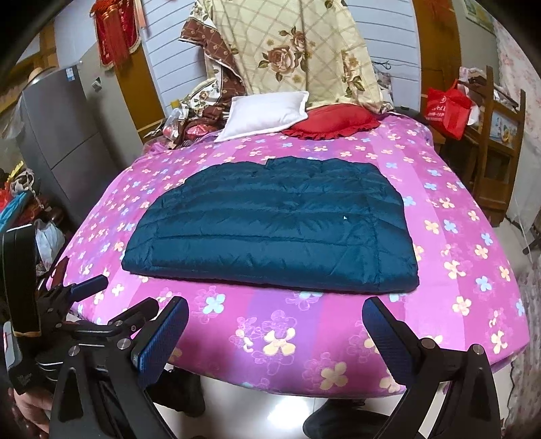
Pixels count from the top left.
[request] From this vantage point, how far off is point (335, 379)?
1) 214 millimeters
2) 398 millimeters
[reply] 1
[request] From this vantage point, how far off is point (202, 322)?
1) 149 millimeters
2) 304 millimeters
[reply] 2
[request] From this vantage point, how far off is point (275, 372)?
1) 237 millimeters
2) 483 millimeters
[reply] 1
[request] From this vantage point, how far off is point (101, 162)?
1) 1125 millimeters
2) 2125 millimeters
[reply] 1
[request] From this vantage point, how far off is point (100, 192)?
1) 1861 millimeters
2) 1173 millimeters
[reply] 2
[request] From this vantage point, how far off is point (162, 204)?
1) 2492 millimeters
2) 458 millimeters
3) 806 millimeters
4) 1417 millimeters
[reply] 2
